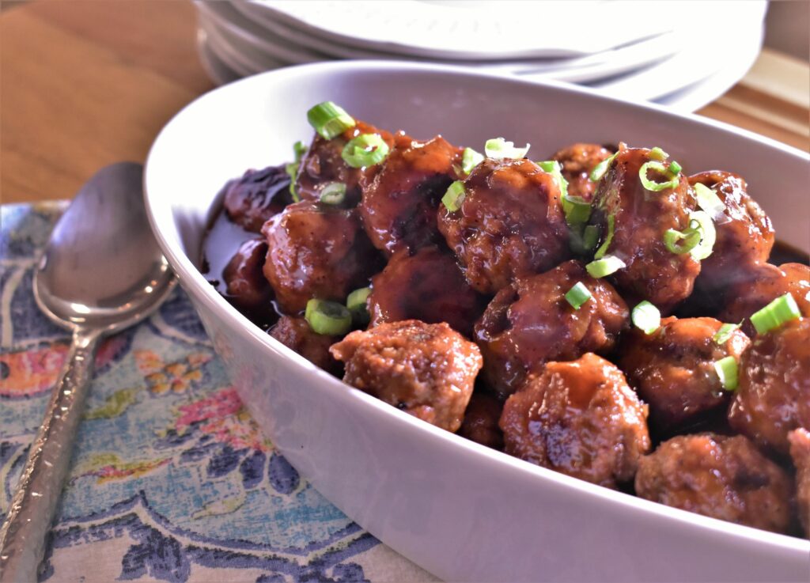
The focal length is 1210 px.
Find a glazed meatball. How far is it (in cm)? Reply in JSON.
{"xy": [645, 231], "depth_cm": 26.7}
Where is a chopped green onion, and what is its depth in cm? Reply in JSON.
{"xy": [295, 168], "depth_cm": 33.1}
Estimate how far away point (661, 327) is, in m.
0.272
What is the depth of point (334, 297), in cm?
29.9
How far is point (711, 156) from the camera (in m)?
0.336
